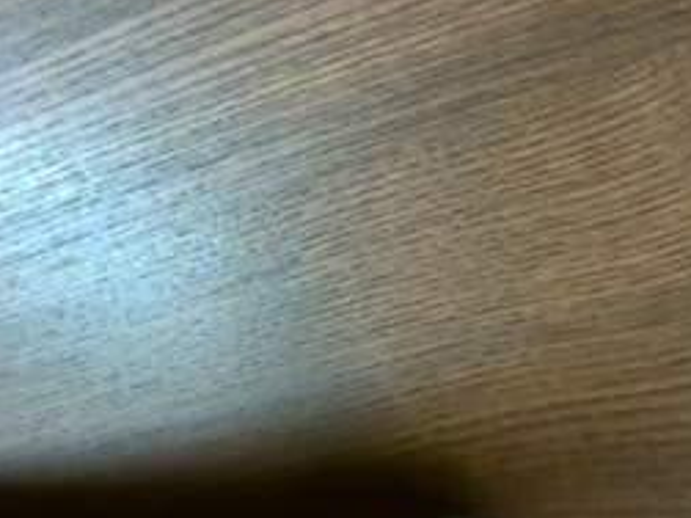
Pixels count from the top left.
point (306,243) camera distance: 21.3cm
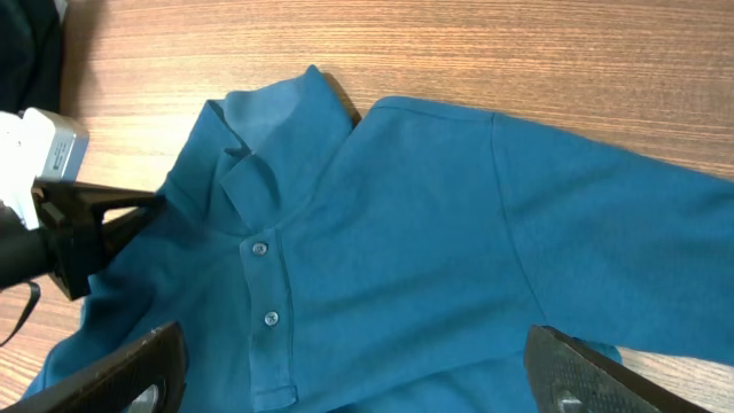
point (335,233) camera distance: 30.7cm
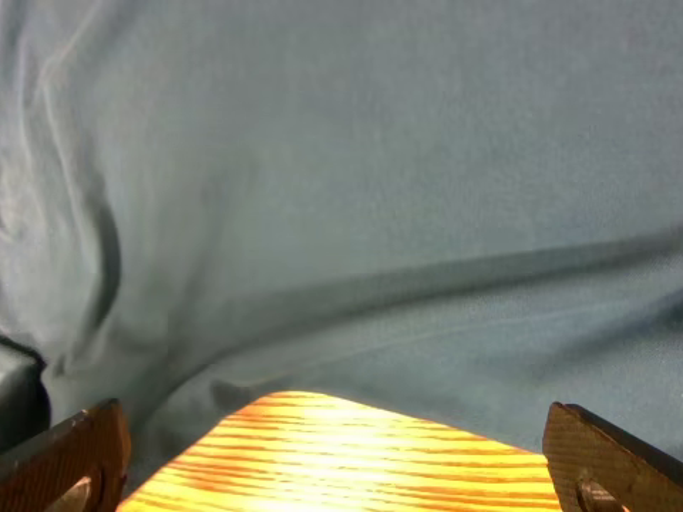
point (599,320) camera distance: 23.1cm
